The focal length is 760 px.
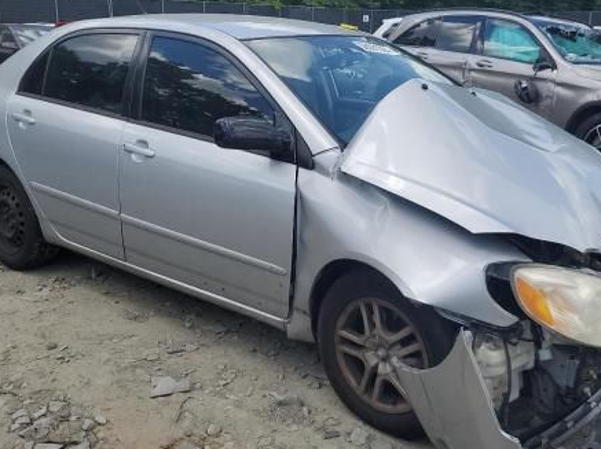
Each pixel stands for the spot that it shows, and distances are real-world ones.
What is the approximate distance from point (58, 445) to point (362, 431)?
3.96 ft

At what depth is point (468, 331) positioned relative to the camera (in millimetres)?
2433

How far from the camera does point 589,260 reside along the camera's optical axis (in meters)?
2.83

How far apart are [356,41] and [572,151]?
1.38 metres

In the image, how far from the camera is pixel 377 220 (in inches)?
113

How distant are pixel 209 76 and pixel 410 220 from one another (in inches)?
54.9

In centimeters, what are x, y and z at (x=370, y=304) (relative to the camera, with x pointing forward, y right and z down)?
(292, 27, 31)

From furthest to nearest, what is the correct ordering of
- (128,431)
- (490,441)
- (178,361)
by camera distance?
(178,361) → (128,431) → (490,441)

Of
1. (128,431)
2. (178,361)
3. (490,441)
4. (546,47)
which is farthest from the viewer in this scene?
(546,47)

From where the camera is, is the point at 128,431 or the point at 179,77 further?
the point at 179,77

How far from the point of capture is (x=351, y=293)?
297 cm

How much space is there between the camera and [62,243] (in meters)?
4.49

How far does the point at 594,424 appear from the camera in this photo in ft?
8.04

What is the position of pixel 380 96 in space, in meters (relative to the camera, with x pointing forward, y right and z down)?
(3.71, 0.39, -0.63)

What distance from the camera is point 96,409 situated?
11.0 feet

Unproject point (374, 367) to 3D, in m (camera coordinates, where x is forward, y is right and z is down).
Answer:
(2.99, 0.29, 0.56)

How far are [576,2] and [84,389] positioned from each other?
5887 cm

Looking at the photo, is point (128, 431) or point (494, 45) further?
point (494, 45)

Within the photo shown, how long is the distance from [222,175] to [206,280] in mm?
532

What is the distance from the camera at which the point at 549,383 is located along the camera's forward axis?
2.60 metres

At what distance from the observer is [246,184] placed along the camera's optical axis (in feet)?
11.0

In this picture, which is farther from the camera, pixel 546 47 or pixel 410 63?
pixel 546 47

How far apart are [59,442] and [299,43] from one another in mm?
2134
